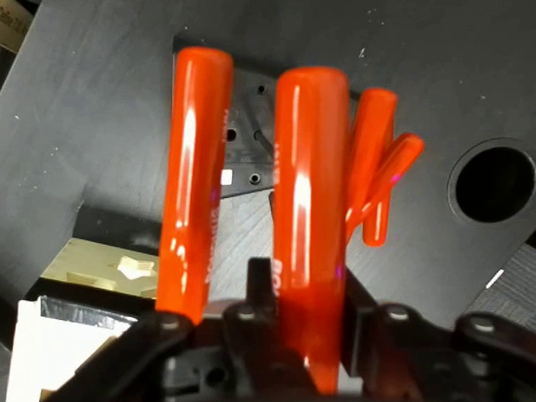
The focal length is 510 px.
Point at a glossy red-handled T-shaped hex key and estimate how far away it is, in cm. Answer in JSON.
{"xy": [204, 65], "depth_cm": 15.7}
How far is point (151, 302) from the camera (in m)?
0.425
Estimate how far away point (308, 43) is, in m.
0.451
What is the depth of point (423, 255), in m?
0.508
